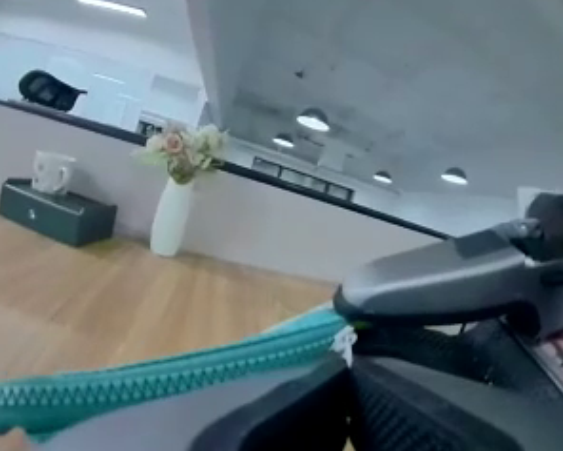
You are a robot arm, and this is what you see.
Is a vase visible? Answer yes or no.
yes
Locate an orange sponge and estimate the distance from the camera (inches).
not in view
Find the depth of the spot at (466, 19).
89.9 inches
